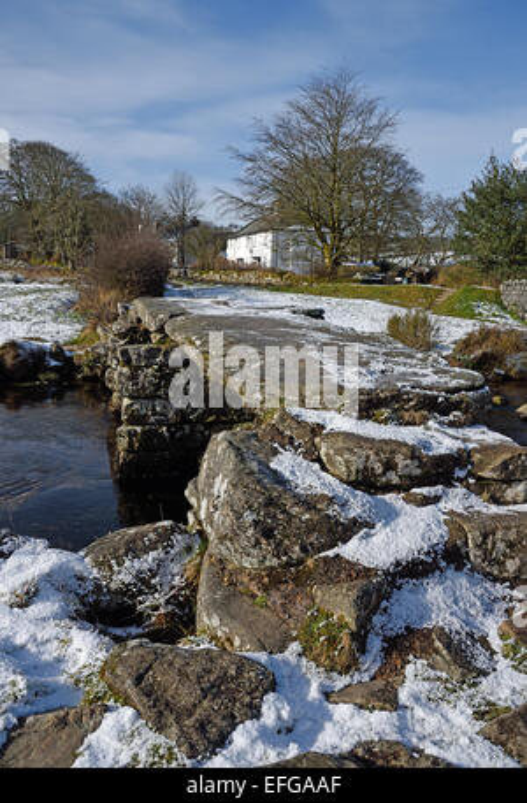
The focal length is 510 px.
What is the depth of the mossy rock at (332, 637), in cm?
243.0
